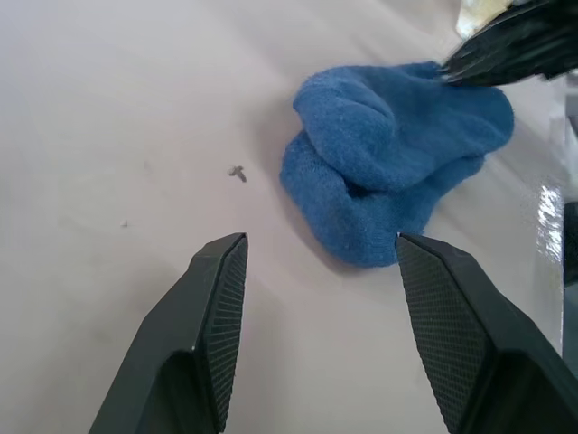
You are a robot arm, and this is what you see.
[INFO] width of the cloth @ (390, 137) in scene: 0.09m.
